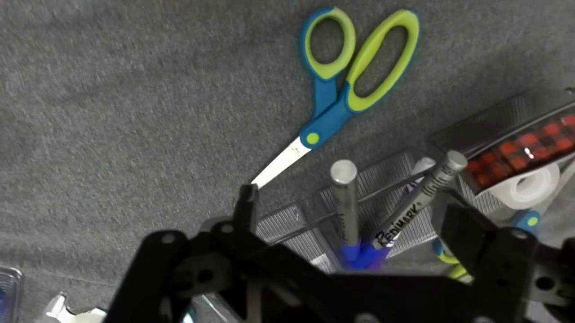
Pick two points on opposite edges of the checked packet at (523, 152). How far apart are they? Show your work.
Real size ~ 2.6 cm
Edge pixels: (515, 133), (531, 171)
Size in pixels = sqrt((531 - 515)**2 + (171 - 133)**2) = 41 px
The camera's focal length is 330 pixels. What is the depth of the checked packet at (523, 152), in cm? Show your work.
Depth = focal length * real size / size in pixels = 330 * 2.6 / 41 = 20.9 cm
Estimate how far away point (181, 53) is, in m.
0.239
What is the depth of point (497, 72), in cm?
27.1
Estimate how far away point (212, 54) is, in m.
0.242
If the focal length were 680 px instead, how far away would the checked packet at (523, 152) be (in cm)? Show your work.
Depth = focal length * real size / size in pixels = 680 * 2.6 / 41 = 43.1 cm
